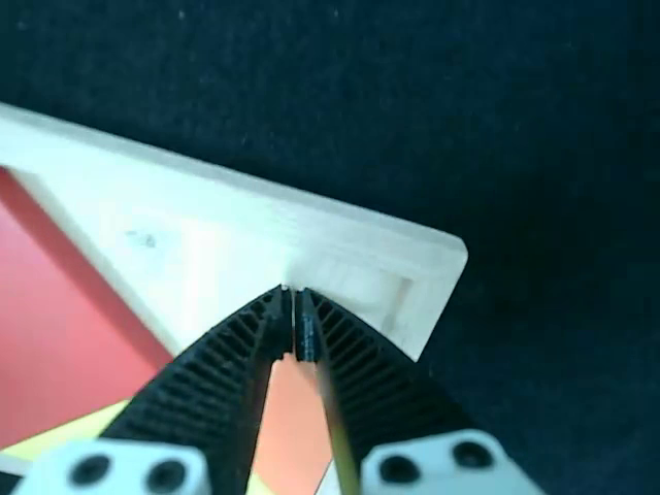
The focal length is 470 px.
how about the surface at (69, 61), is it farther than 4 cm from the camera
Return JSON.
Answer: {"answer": true}
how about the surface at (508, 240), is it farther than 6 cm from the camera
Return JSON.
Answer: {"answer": true}
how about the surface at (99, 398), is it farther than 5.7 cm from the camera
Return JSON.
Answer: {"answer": true}
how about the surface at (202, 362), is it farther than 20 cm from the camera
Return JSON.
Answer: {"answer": false}
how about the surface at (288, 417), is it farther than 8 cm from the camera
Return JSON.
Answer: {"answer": true}
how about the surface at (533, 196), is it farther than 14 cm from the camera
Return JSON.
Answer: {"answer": false}
